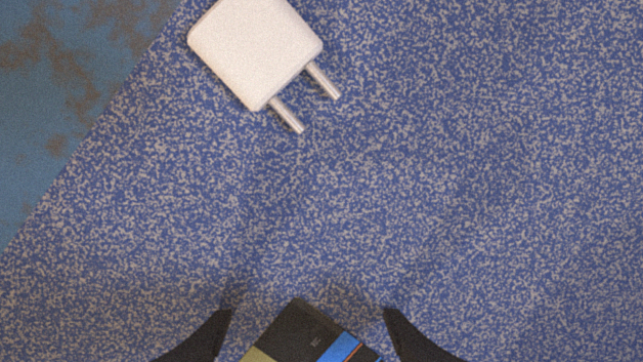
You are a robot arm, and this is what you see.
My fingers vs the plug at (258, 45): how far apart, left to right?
1.7 centimeters left.
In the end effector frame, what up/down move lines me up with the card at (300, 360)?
2.4 centimeters down.
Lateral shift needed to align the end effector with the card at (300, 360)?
0.4 centimeters left.
